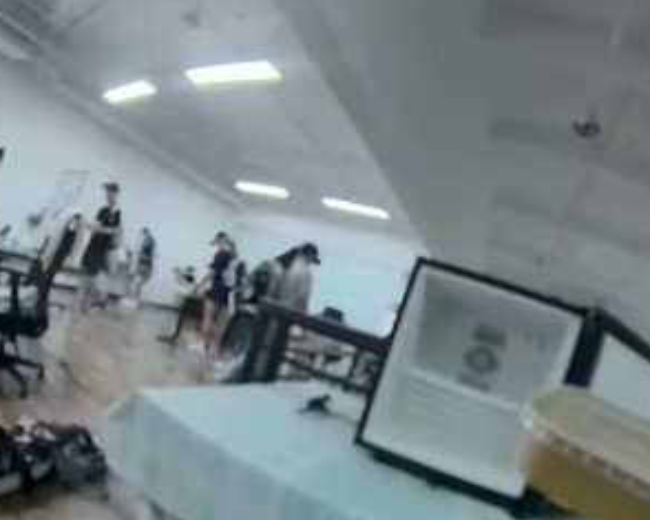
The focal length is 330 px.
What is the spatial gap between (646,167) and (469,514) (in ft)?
10.81

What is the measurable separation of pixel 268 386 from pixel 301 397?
0.376 feet

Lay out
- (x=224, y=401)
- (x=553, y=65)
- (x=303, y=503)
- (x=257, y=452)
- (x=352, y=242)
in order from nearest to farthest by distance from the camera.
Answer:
(x=303, y=503) < (x=257, y=452) < (x=224, y=401) < (x=553, y=65) < (x=352, y=242)

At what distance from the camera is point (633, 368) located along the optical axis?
49.3 cm

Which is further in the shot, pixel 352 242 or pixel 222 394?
pixel 352 242

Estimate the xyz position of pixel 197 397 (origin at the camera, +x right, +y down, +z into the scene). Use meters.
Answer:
(-0.321, 0.305, 0.796)

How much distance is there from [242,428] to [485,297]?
60.9cm

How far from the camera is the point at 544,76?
7.058 feet

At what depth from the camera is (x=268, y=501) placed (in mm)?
498

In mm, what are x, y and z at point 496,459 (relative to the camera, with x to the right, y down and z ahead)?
(413, 505, 668)

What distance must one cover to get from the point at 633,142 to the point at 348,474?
321.3cm

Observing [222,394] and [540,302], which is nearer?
[540,302]

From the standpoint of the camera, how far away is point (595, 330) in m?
0.48

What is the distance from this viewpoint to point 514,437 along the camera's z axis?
0.67m

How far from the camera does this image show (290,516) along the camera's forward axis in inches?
18.55

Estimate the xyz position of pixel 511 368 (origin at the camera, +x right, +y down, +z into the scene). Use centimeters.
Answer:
(47.1, 26.7, 73.4)

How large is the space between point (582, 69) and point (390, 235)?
3972 mm

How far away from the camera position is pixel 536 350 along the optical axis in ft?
2.35

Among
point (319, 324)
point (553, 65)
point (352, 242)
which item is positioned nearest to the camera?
point (319, 324)

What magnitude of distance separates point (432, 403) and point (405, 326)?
26.6cm

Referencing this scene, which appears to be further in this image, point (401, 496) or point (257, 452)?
point (257, 452)

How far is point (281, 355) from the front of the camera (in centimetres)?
163.5

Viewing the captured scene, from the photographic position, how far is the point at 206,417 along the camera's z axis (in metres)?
0.69
